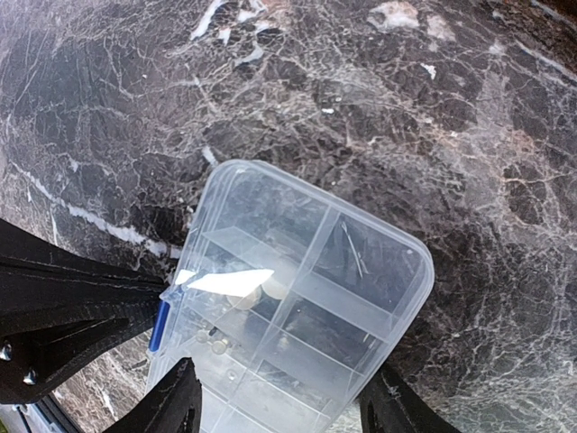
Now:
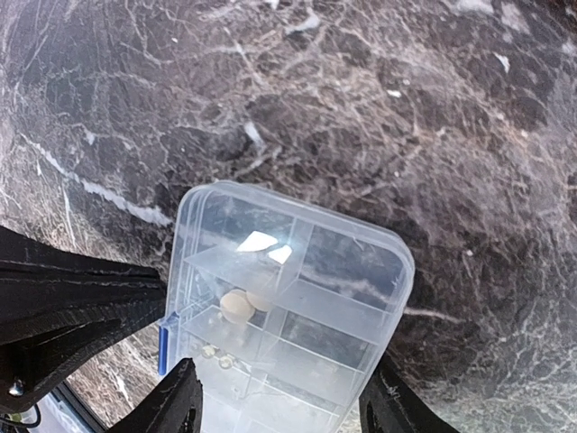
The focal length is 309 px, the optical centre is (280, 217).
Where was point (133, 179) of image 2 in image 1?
[112, 202]
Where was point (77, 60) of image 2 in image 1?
[62, 95]
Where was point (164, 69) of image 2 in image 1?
[136, 102]
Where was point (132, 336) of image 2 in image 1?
[115, 350]
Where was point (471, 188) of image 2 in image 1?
[404, 190]
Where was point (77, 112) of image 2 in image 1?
[62, 142]
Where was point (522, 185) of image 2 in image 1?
[456, 183]
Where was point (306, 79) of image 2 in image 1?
[252, 105]
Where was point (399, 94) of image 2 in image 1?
[332, 110]
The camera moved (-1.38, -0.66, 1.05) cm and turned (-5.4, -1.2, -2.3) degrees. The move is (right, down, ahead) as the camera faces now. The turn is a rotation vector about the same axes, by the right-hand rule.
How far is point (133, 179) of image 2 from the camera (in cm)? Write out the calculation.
Same point in image 1: (112, 202)
Lens distortion: too large to triangulate
Depth ≈ 12.3 cm
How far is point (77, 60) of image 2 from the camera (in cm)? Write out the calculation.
Same point in image 1: (62, 95)
Lens distortion: too large to triangulate
Depth ≈ 13.2 cm
